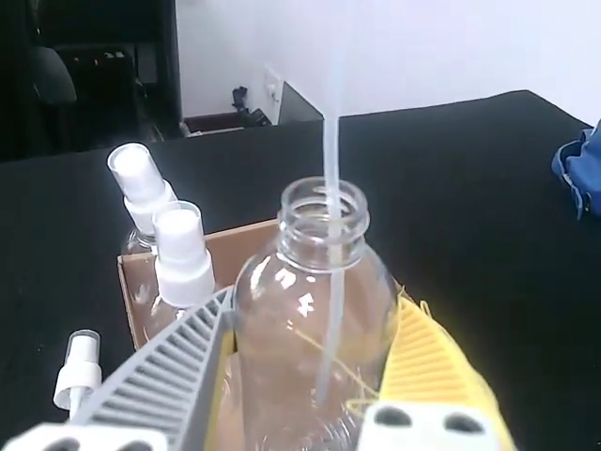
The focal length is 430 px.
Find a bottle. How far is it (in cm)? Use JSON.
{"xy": [283, 286], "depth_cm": 10.1}
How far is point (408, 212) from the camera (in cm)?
42.2
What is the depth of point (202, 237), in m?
0.173
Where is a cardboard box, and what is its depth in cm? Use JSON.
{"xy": [232, 246], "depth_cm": 31.5}
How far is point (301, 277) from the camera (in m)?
0.099
